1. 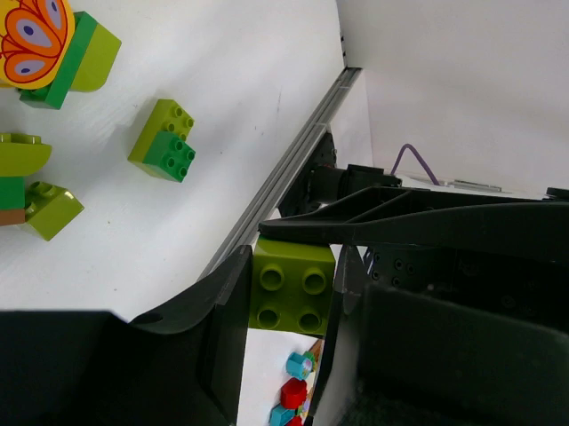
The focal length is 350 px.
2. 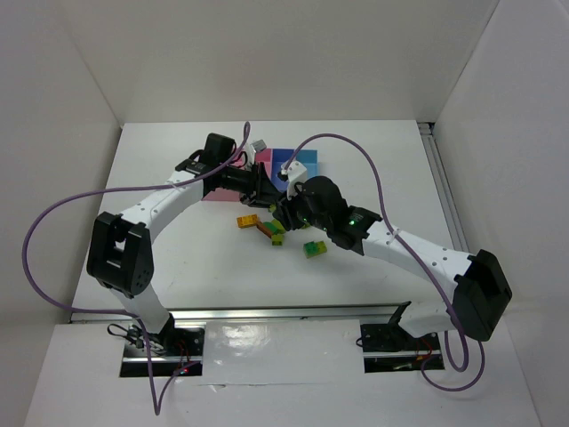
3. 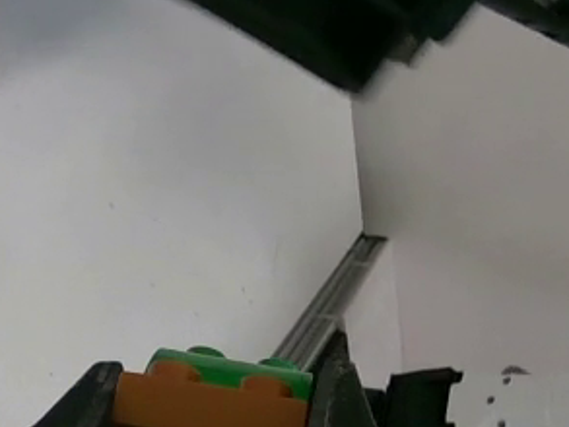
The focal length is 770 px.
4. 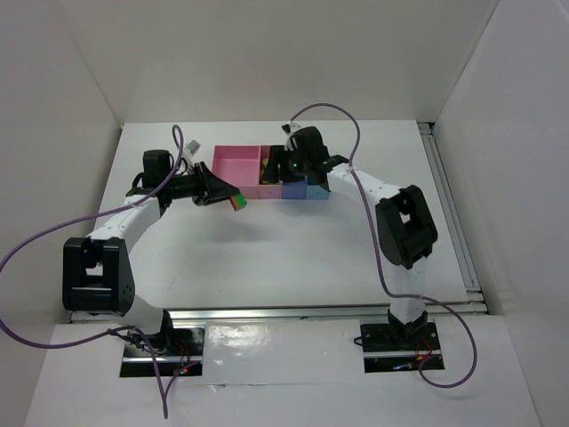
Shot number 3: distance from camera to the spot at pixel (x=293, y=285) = 66.9 centimetres.
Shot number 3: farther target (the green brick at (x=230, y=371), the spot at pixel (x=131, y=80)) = The spot at pixel (x=131, y=80).
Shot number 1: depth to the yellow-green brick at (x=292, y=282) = 13.2 centimetres.
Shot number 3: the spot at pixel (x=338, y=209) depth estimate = 77.6 centimetres.
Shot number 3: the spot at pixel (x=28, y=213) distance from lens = 35.5 centimetres.
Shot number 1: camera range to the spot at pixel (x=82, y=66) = 22.0 centimetres.
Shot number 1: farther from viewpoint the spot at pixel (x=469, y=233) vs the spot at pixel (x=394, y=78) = The spot at pixel (x=394, y=78).
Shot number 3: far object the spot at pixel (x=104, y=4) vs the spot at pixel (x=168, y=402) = The spot at pixel (x=104, y=4).
